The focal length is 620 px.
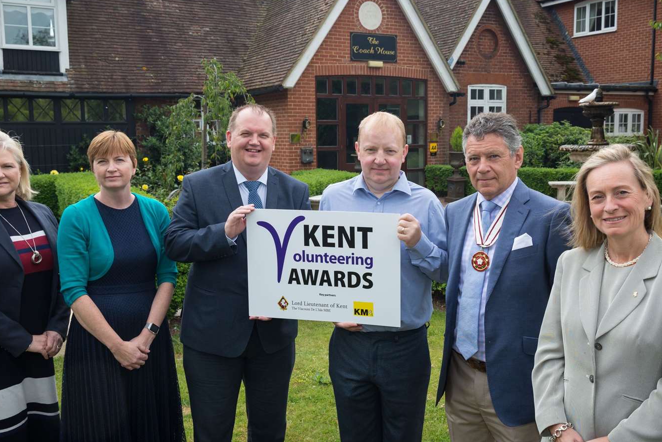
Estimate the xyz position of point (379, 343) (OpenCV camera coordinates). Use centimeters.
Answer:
(25, 62, 312)

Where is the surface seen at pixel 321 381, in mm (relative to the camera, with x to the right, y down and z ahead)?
(-89, 1468, 5649)

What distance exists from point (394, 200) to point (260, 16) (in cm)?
1838

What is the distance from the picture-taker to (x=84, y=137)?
16910mm

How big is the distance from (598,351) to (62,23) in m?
17.3

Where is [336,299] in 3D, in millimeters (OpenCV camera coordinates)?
(27, 408, 3221)

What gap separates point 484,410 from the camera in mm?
2998

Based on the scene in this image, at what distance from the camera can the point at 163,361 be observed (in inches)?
135

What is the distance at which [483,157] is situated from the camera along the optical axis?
2969 mm

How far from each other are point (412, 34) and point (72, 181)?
10068 mm

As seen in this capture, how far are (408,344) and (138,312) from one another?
144cm

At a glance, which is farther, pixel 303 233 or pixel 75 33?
pixel 75 33

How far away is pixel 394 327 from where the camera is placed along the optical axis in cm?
313

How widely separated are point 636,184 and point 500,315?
0.87 m

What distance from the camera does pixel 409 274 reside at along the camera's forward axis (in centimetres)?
318

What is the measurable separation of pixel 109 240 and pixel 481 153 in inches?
76.5

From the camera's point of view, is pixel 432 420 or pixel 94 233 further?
pixel 432 420

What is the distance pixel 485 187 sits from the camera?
3002mm

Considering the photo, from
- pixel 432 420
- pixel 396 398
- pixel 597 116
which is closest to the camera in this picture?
pixel 396 398

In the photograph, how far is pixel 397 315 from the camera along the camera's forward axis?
3.05 meters

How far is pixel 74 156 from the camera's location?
16588 millimetres

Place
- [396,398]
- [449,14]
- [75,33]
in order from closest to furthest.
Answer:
[396,398]
[75,33]
[449,14]

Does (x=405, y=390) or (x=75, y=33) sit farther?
(x=75, y=33)
